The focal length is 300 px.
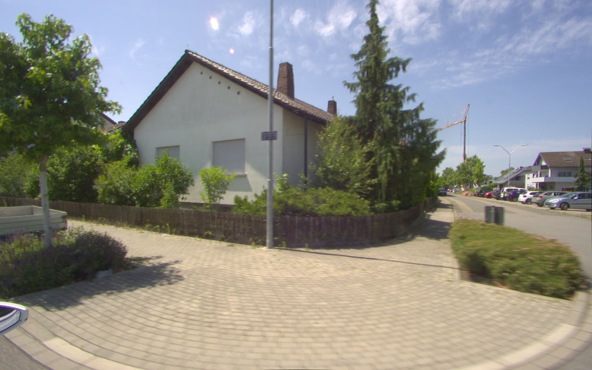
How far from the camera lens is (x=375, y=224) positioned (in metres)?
7.85

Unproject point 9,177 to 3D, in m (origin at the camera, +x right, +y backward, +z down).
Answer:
(-16.38, -17.28, -0.73)

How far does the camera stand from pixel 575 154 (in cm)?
7251

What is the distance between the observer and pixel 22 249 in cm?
561

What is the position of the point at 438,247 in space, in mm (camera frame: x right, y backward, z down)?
(3671, -7807, 1409)

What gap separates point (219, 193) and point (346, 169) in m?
4.24

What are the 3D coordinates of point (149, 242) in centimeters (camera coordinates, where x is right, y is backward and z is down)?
(-391, -803, 131)

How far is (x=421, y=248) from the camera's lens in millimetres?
7624

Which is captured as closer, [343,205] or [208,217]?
[343,205]

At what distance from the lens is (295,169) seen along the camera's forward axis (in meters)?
11.3

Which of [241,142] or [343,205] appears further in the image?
[241,142]

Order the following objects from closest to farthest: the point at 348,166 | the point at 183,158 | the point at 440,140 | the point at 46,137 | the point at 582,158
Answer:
the point at 46,137 < the point at 348,166 < the point at 440,140 < the point at 183,158 < the point at 582,158

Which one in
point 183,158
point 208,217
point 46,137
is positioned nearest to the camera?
point 46,137

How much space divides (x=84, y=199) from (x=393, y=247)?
49.7 ft

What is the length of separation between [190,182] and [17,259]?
7932mm

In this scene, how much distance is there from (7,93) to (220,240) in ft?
16.5

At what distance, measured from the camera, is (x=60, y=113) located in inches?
226

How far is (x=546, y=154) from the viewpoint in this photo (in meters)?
74.9

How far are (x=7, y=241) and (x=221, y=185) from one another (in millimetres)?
5387

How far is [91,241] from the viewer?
5660mm

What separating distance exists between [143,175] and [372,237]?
28.1ft

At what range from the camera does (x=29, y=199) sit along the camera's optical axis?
53.1 ft

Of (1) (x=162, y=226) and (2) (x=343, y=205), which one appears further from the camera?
(1) (x=162, y=226)
